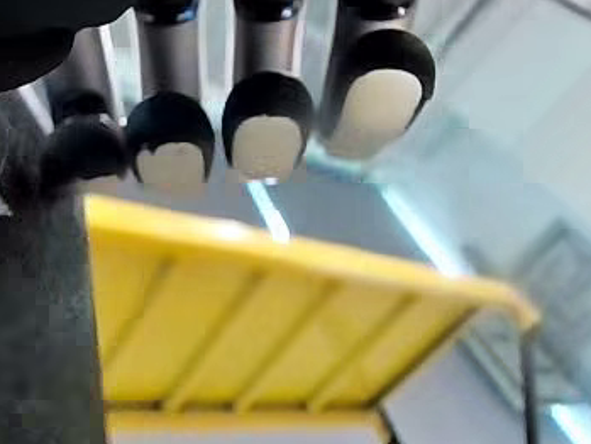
The estimated depth of the point at x=415, y=85 from the camera is 0.112 m.
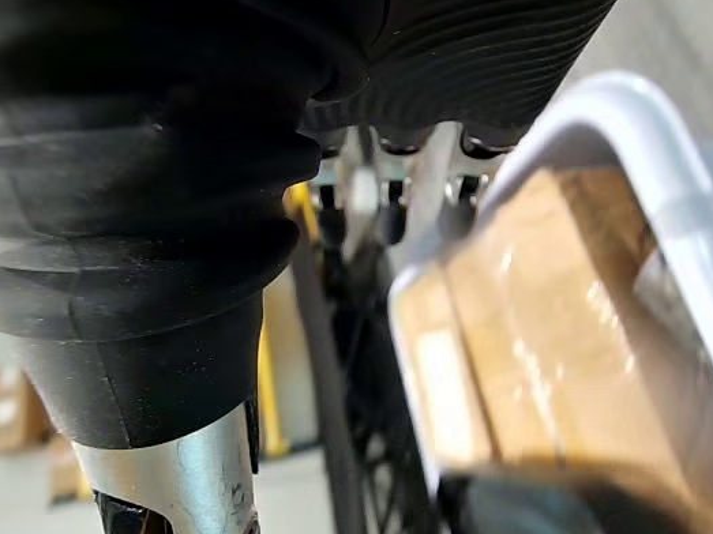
The estimated depth of the point at x=202, y=465 from the camera is 0.065 m.
